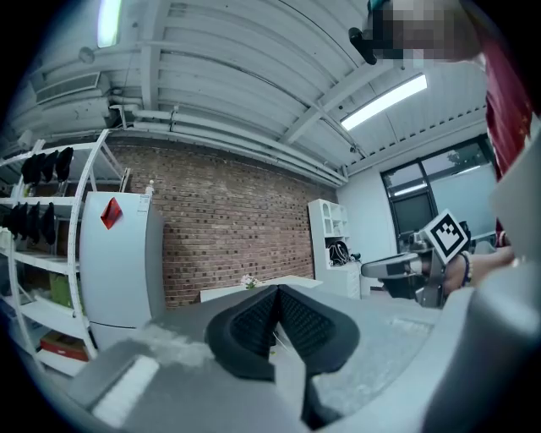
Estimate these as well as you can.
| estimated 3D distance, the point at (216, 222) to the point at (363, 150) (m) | 2.96 |
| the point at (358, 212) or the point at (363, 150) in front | point at (363, 150) |
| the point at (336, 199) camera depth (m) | 2.95 |
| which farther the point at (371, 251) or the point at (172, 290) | point at (371, 251) |
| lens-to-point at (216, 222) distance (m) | 1.38 |
